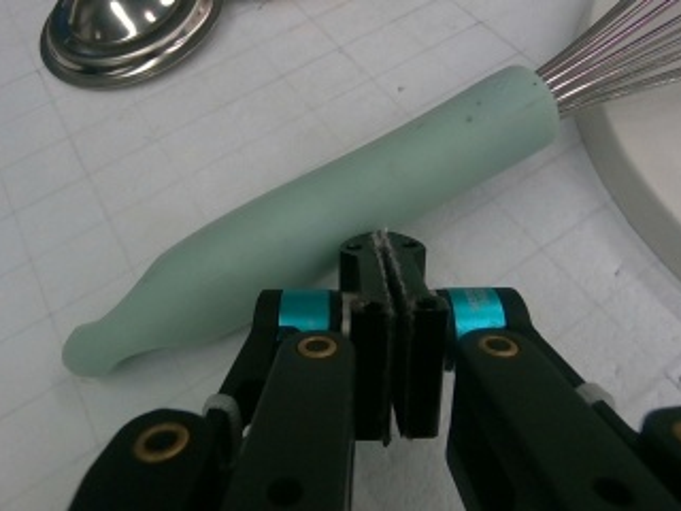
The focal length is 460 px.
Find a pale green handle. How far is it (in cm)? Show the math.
Location: (264, 250)
Endpoints: (69, 367), (544, 86)
Size in pixels = √((544 - 69)² + (367 - 86)²) = 552 px
Physical size ≈ 13.2 cm
Depth = focal length · physical size / size in pixels = 460 · 13.2 / 552 = 11.0 cm
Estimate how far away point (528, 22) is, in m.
0.164
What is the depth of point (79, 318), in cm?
12.4
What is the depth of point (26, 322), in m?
0.124
